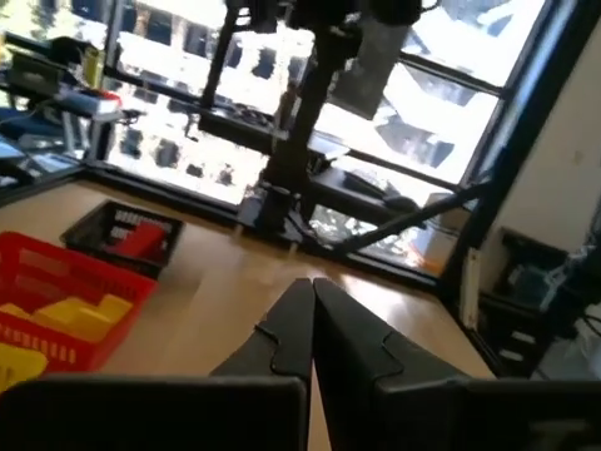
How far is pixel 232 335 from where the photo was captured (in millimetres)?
442

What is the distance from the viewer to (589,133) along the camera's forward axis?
113.46 inches

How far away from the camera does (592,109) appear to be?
9.318 ft

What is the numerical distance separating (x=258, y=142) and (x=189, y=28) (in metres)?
2.479

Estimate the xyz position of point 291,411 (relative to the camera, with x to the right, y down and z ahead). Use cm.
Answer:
(-0.1, 1.6, 3.5)

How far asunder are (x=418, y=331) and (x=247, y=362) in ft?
2.002

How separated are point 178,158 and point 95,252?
10.243 ft

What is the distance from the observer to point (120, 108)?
7.051ft

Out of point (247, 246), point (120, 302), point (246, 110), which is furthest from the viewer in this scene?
point (246, 110)

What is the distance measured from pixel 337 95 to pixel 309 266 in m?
0.611

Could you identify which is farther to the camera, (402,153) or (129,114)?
(402,153)

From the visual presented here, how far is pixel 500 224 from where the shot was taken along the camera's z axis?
10.362 ft

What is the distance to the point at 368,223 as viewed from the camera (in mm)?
1167

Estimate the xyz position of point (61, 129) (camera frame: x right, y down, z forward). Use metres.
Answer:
(-1.667, -0.670, 2.698)

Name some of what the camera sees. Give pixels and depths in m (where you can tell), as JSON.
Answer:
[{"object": "red block", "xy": [148, 236], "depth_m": 0.508}, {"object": "black basket", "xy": [123, 238]}]

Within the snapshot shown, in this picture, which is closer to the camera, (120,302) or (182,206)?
(120,302)

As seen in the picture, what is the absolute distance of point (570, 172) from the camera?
9.771 ft

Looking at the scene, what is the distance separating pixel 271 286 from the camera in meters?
0.591
